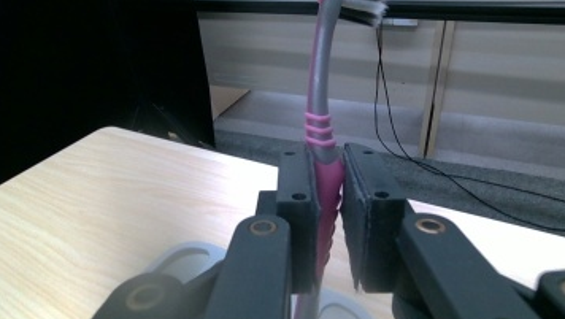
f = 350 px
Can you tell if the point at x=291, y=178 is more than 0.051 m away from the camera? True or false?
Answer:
True
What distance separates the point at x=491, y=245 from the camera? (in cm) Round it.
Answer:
36 cm
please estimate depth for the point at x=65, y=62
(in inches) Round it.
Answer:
46 in
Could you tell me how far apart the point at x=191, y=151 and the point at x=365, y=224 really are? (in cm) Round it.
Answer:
51 cm
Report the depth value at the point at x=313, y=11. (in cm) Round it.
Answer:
103 cm
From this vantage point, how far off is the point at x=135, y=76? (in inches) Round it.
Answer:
54 in
